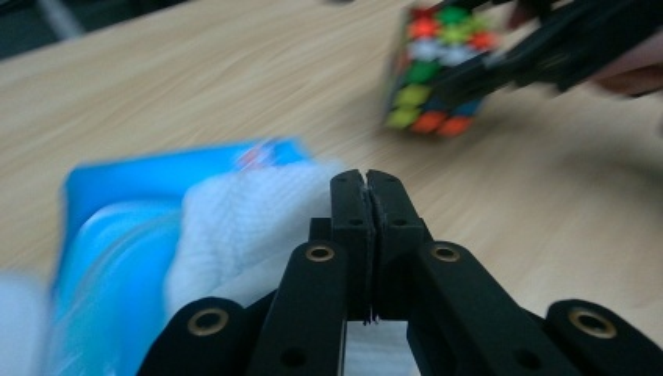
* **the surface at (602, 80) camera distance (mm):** 210
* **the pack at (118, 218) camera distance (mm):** 143
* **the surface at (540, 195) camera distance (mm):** 249
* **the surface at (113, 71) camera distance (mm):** 302
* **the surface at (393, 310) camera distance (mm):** 82
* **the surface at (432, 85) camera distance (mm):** 201
